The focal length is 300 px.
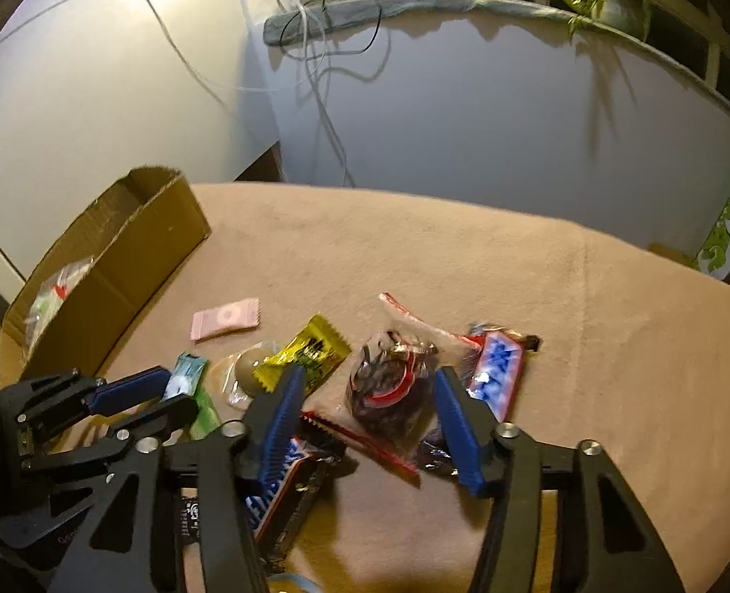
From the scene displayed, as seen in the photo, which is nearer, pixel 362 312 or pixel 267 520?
pixel 267 520

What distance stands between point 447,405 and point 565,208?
64.5cm

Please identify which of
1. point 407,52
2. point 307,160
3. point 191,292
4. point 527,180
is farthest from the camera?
point 307,160

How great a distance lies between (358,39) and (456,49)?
18.5 cm

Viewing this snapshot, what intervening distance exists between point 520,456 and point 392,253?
5.96 inches

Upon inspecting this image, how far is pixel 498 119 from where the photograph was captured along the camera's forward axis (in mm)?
460

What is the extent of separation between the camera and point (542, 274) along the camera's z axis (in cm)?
16.8

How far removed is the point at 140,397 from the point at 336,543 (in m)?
0.134

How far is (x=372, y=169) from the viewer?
662 millimetres

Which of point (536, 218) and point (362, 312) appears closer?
point (362, 312)

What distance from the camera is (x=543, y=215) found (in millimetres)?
574

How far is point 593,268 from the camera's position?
163 mm

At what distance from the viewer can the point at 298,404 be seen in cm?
10.1

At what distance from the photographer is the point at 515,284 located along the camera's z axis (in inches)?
6.60

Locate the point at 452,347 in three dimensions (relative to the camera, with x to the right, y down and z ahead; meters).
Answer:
(0.038, 0.022, 0.127)

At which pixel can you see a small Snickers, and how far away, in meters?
(497, 364), 0.120 meters

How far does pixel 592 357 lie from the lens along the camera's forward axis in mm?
130

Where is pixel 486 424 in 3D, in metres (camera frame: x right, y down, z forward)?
(0.036, 0.038, 0.078)
